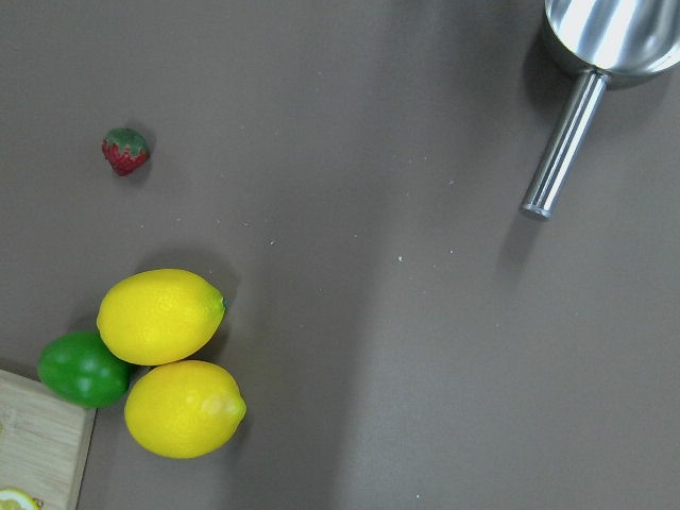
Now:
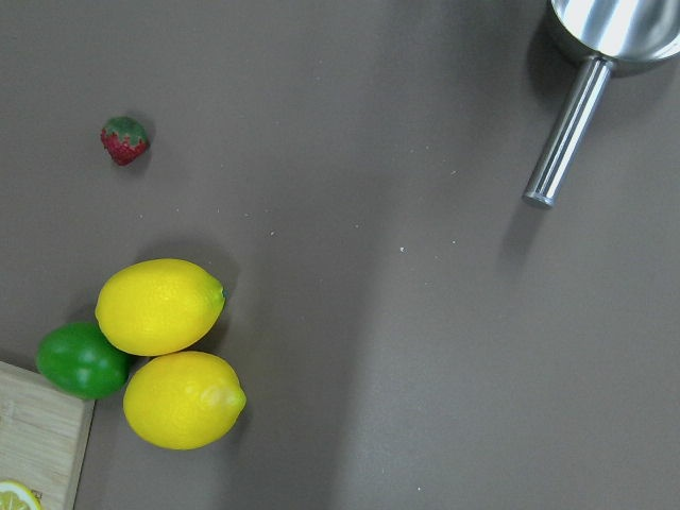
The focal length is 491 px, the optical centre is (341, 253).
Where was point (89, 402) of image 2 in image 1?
[90, 410]
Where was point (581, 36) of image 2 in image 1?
[577, 50]
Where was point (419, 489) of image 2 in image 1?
[418, 496]
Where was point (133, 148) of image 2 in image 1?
[134, 158]
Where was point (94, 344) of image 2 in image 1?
[95, 354]
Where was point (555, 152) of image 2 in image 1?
[552, 164]
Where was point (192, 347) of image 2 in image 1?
[193, 357]
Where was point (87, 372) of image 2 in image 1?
[88, 381]
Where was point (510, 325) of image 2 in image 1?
[508, 334]
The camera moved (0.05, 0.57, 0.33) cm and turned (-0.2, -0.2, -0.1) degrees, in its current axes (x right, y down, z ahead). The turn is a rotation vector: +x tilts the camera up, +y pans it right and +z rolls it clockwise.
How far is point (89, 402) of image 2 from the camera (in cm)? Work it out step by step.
Match in image 1: (90, 410)
Lens distortion: small
Corrected for the turn = (90, 410) rotated by (0.2, 0.2, 0.1) degrees = (92, 407)
Disparity in y = 407 - 402 = 5 px, too small to triangulate
Estimated depth ≈ 38.5 cm
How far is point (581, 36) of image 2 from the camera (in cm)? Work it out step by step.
Match in image 1: (577, 50)
Lens distortion: small
Corrected for the turn = (577, 50) rotated by (0.2, 0.2, 0.1) degrees = (580, 48)
Disparity in y = 48 - 36 = 12 px
Pixels from centre = 48 - 253 = -205 px
Depth = (focal length × move down - pixels from centre × move ahead) / disparity = (491 × 0.57 - (-205) × 0.33) / 12 = (279.87 - (-67.65)) / 12 = 347.52 / 12 = 29.0 cm
